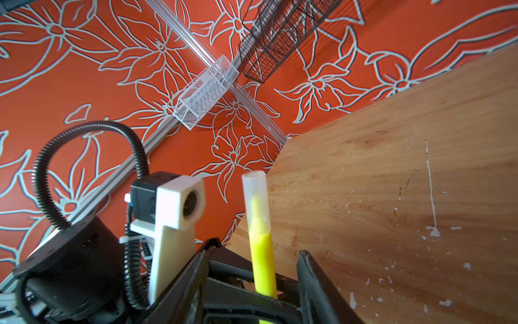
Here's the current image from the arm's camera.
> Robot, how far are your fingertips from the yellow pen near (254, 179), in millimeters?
43 mm
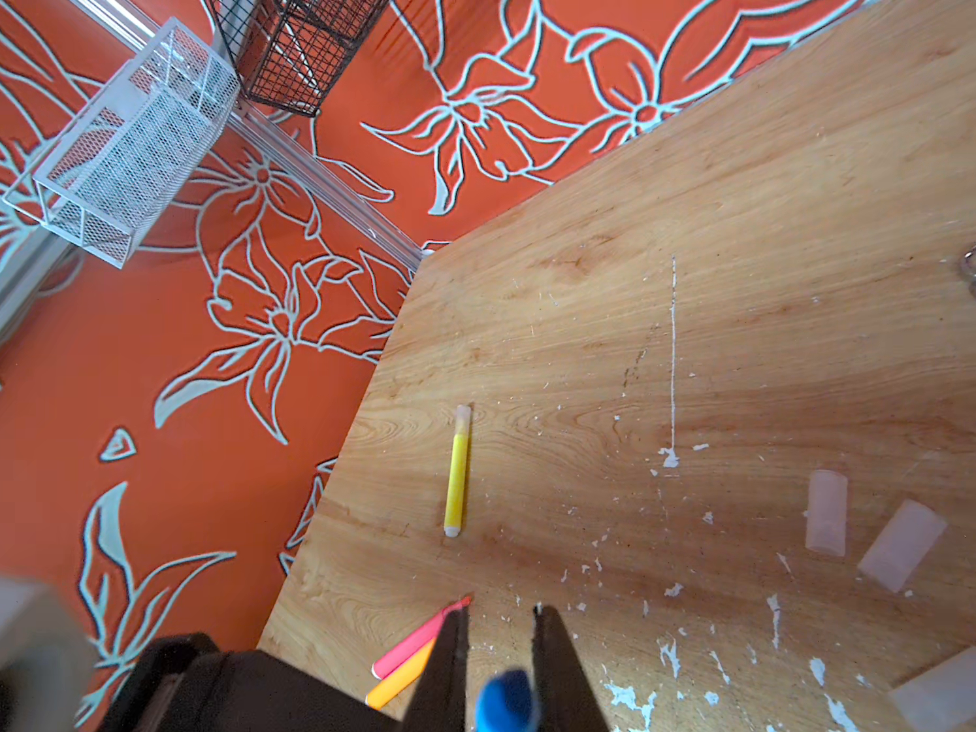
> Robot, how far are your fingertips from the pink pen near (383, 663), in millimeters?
363 mm
